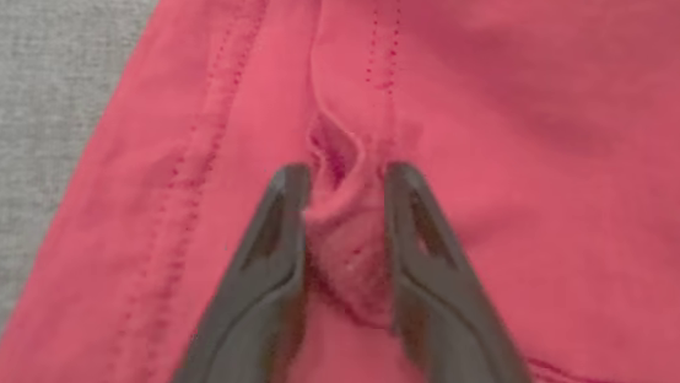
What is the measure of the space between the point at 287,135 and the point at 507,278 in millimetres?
45

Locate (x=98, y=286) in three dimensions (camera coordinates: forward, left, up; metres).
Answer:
(0.088, 0.035, -0.013)

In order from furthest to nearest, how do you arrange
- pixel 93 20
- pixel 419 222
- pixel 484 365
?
pixel 93 20 → pixel 419 222 → pixel 484 365

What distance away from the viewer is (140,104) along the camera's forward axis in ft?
0.343

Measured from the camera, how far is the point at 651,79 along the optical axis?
10.6cm

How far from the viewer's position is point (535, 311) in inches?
3.91

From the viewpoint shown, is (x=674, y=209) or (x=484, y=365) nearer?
(x=484, y=365)

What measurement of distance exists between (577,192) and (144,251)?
76 millimetres

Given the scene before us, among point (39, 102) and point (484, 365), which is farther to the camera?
point (39, 102)

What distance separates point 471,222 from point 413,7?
0.043m

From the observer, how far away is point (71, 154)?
0.101 meters

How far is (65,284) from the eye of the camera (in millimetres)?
87

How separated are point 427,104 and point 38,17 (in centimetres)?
7.9

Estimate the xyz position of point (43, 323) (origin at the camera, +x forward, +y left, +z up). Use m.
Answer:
(0.084, 0.041, -0.018)

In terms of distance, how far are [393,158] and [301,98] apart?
0.021m

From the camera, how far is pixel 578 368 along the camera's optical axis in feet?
0.316

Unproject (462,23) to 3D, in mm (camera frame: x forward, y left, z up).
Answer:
(111, -23, 32)

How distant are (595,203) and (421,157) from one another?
0.108 feet

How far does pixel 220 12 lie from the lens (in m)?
0.118

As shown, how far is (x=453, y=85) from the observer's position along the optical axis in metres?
0.115

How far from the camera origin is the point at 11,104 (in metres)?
0.104

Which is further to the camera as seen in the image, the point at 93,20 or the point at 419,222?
the point at 93,20

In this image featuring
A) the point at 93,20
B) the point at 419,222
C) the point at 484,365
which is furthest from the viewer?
the point at 93,20
